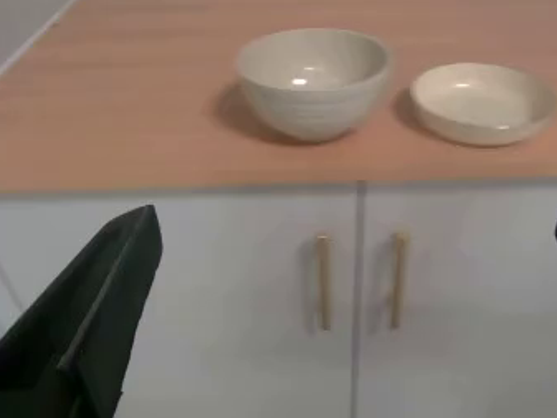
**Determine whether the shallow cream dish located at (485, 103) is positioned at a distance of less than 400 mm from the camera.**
Nope

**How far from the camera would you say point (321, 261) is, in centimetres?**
It's roughly 56 cm from the lens.

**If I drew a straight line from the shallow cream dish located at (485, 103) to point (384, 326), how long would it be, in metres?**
Straight line: 0.28 m.

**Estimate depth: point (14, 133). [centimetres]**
Close to 56 cm.

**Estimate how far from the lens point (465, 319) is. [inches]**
About 25 in from the camera.

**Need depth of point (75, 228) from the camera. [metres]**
Roughly 0.56 m.

